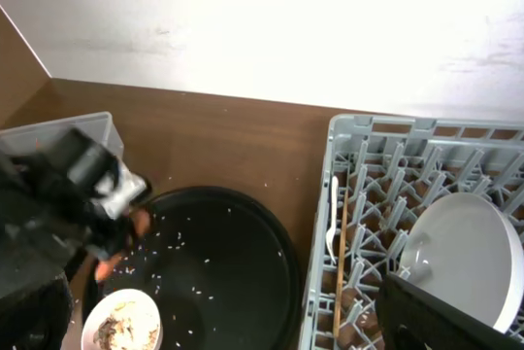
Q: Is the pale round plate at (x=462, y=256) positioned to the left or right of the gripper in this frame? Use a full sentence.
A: With the gripper as reference, the pale round plate at (x=462, y=256) sits to the right.
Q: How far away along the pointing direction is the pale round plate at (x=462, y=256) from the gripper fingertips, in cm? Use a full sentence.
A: Moving straight along its axis, the tool tip reaches the level of the pale round plate at (x=462, y=256) after 22.4 centimetres.
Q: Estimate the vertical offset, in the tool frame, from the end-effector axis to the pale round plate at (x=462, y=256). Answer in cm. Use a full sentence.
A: In the tool frame, the vertical correction needed to align with the pale round plate at (x=462, y=256) is 16.9 centimetres down.
